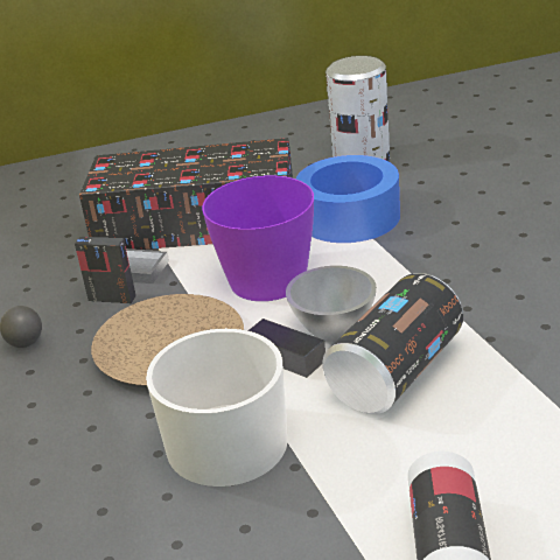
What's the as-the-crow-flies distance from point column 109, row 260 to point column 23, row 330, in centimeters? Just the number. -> 10.8
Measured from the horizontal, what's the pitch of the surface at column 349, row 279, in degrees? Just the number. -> 73
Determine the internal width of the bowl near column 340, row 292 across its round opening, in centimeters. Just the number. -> 7.2
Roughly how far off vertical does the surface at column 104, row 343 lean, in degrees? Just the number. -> 68
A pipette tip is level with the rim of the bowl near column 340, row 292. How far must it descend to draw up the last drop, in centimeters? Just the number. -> 3.9
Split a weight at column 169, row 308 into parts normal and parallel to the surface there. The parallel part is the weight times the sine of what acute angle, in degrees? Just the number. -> 20
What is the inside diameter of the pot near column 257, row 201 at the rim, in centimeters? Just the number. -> 10.3
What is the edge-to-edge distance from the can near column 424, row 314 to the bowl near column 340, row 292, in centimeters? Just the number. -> 1.0
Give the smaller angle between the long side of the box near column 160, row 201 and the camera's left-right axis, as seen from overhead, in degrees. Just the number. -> 2
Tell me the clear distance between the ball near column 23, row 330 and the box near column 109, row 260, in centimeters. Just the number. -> 6.3
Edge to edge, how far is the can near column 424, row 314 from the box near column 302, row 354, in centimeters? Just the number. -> 2.8
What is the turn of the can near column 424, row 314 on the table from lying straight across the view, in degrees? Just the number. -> 55
